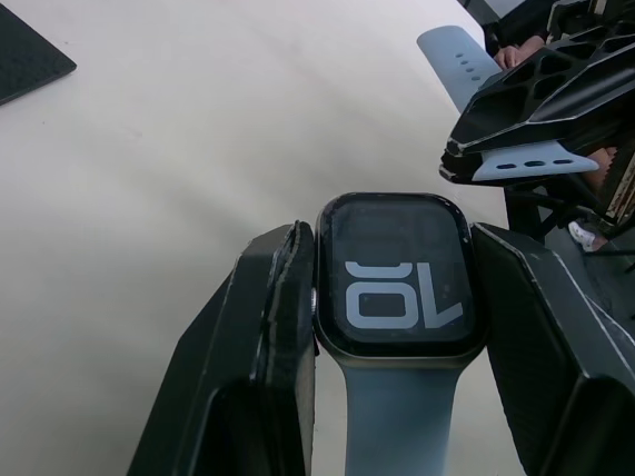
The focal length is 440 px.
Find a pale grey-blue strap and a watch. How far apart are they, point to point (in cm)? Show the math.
Pale grey-blue strap: at (398, 406), depth ≈ 8.2 cm
Watch: at (398, 317), depth ≈ 8.1 cm
Difference across the image ≈ 1.7 cm
Depth difference = 8.2 - 8.1 = 0.1 cm
Straight-line distance = sqrt(difference across the image^2 + depth difference^2) = sqrt(1.7^2 + 0.1^2) = 1.7 cm
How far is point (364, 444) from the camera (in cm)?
8.3
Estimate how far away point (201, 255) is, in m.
0.140
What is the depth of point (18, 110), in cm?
12.7
